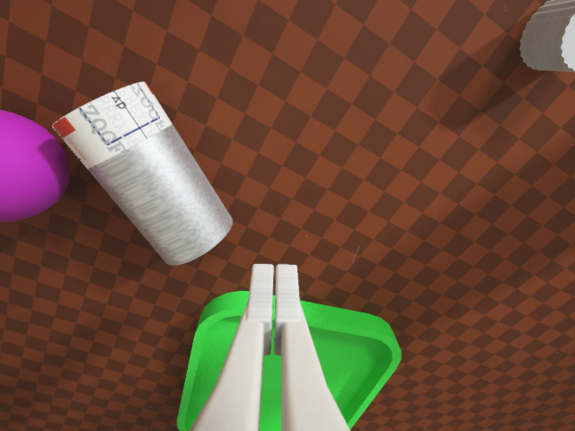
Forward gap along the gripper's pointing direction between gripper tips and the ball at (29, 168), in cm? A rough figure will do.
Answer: About 2 cm.
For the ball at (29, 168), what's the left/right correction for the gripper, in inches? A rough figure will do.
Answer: About 3 in to the left, I think.
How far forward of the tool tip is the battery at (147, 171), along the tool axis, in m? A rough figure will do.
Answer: Around 0.02 m forward.
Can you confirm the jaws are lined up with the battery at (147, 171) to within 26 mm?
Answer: No
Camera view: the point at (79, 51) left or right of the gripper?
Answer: Looks like left.
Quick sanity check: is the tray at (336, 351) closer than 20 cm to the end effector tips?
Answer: Yes
